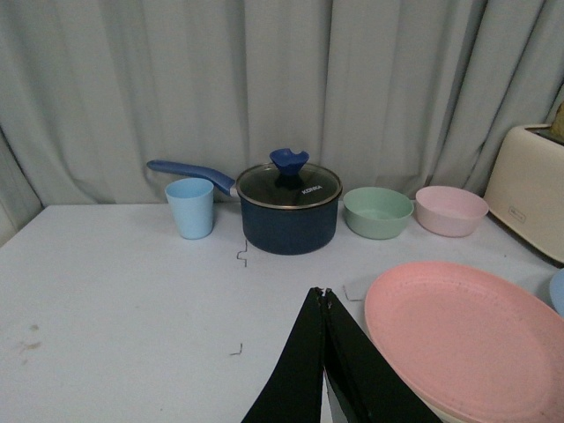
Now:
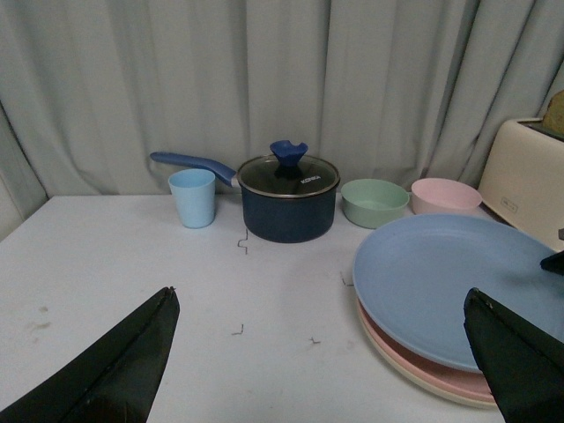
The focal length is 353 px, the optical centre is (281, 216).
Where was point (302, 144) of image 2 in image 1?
[303, 153]
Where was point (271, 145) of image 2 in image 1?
[271, 154]
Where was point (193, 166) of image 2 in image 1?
[191, 174]
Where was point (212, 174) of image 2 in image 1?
[211, 183]
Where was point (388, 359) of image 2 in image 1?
hidden
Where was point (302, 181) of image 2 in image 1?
[303, 192]
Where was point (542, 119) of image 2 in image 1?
[550, 125]
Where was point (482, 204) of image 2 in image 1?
[489, 213]
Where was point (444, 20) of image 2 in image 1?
[450, 24]
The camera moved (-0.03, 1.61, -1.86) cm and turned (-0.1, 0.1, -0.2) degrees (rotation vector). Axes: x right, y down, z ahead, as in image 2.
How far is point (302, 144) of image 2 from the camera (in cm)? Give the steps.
Same point in image 1: (303, 153)
Lens distortion: small
Corrected for the turn = (303, 153) rotated by (0.1, -0.1, 0.2) degrees = (303, 152)
Shift in y = 152 - 144 = 8 px, too small to triangulate
Estimated depth ~ 57.2 cm
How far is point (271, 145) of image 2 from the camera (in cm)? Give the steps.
Same point in image 1: (271, 154)
Lens distortion: small
Corrected for the turn = (271, 154) rotated by (0.1, -0.1, 0.2) degrees = (271, 153)
Shift in y = 153 - 145 = 8 px, too small to triangulate
Estimated depth ~ 56.9 cm
